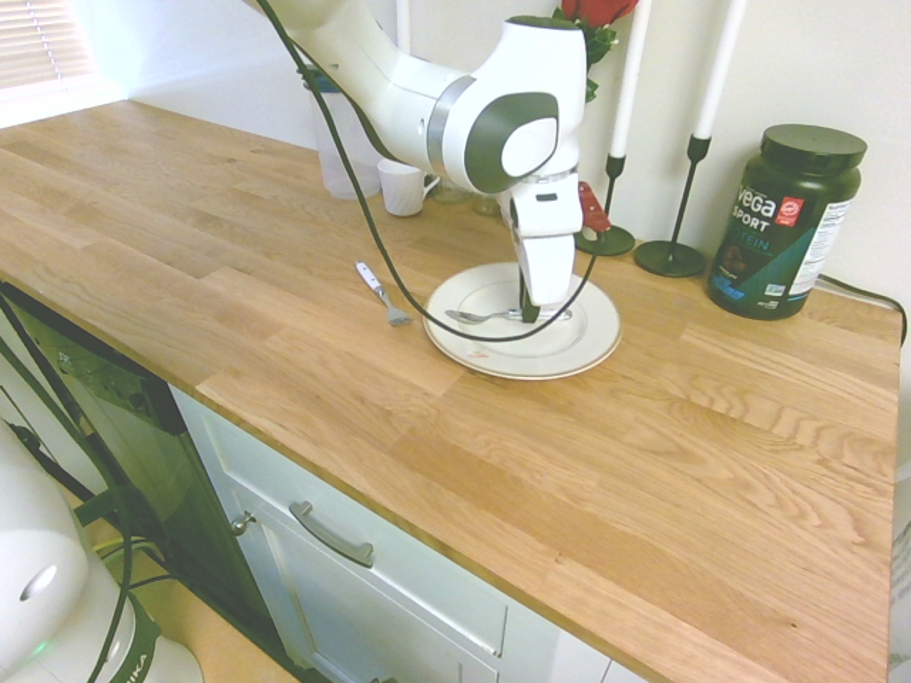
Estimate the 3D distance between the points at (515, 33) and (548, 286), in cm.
23.1
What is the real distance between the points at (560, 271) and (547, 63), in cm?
18.9
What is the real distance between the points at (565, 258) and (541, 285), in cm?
3.7
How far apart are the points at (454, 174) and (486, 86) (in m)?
0.074
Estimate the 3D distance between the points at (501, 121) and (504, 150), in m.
0.022
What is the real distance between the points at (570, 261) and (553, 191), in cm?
7.1
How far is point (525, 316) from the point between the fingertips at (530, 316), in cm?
1.6
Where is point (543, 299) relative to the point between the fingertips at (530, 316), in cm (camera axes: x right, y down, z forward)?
-0.6, -1.1, -14.6
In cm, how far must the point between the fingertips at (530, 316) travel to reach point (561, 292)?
15.2
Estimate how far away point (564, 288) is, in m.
0.570
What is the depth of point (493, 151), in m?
0.453
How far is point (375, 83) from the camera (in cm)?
48.6
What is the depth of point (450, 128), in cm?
45.9
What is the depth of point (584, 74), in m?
0.505
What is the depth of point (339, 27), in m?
0.426
